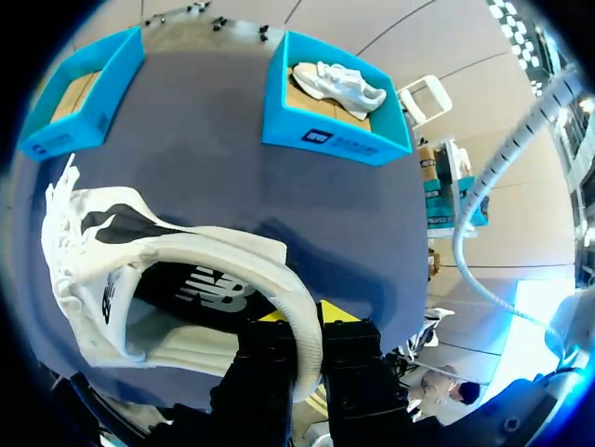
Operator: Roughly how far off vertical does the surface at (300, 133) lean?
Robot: approximately 0 deg
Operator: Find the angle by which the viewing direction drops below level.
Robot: approximately 65 deg
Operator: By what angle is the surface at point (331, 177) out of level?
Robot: approximately 0 deg
